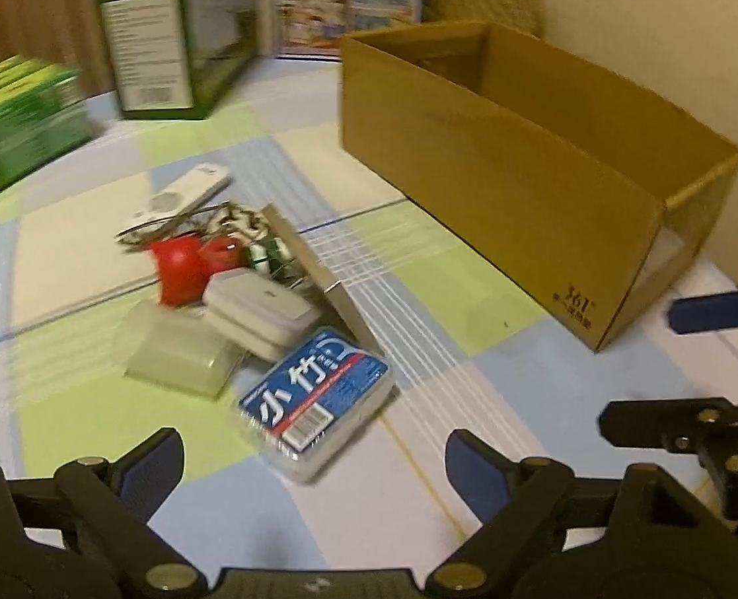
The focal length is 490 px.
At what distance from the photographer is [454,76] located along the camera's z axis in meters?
0.535

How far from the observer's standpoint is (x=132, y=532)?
6.5 centimetres

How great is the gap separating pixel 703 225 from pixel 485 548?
0.395 metres

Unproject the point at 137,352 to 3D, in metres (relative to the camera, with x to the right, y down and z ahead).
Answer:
(-0.149, 0.034, 0.293)

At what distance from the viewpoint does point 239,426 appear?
27.9cm

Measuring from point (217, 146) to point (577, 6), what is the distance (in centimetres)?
85.5

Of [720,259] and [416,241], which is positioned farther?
[720,259]

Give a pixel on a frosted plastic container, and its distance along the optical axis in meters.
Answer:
(178, 352), 0.288 meters

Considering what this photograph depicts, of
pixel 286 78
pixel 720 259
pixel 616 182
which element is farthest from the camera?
pixel 720 259

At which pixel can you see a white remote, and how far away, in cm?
(182,197), 41.5 cm

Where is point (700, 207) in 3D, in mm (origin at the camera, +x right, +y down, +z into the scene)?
(245, -69, 300)

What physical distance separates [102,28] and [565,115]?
54.4 cm

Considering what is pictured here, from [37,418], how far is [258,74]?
1.892ft

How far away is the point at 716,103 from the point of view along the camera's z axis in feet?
2.295

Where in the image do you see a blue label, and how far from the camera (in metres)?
[317, 401], 0.260 metres

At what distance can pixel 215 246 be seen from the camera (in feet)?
1.113

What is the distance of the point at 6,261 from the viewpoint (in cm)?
36.5

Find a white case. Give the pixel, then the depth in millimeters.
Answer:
(258, 309), 280 millimeters

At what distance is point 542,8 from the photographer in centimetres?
93.6

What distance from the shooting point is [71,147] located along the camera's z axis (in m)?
0.497

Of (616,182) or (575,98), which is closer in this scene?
(616,182)
